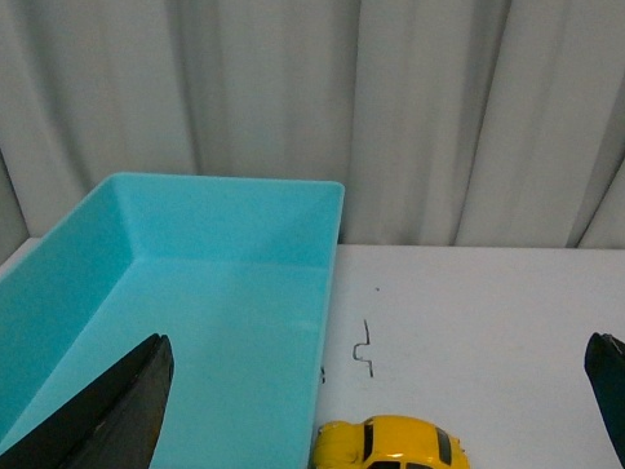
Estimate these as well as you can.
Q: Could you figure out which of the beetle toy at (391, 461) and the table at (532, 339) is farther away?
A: table
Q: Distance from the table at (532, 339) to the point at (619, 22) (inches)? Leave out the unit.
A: 11.3
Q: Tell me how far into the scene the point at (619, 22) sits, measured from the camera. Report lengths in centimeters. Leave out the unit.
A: 43.3
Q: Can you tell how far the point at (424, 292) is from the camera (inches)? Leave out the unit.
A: 20.5
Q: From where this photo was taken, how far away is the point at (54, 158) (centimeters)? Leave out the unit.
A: 54.2
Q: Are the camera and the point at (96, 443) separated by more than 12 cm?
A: no
